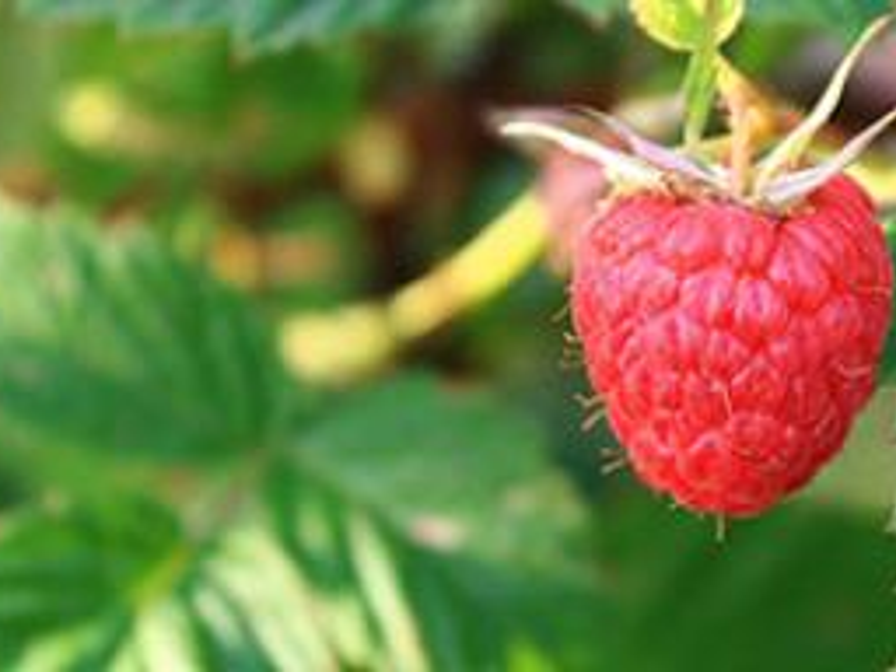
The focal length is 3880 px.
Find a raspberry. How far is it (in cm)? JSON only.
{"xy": [729, 299], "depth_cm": 22.7}
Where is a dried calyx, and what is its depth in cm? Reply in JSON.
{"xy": [705, 173], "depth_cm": 23.0}
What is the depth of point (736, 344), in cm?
22.8
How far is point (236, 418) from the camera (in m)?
0.318
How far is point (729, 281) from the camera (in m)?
0.227
